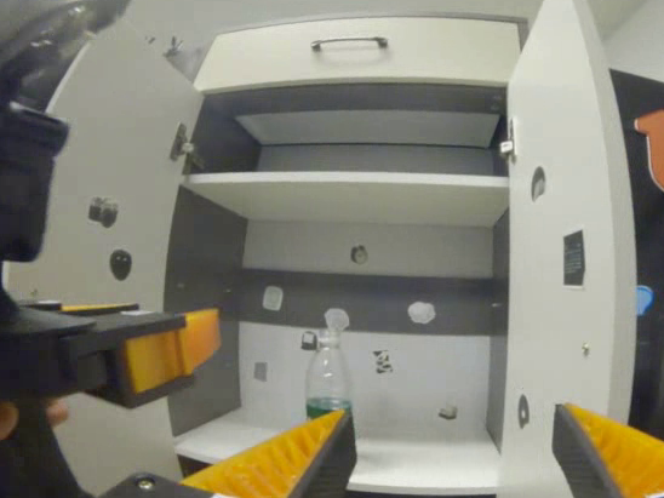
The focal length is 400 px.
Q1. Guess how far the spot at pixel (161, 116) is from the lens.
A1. 48.8 cm

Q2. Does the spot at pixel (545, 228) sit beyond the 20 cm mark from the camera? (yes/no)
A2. Yes

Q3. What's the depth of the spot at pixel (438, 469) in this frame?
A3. 46.2 cm

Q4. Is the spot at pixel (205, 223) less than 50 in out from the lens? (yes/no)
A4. Yes

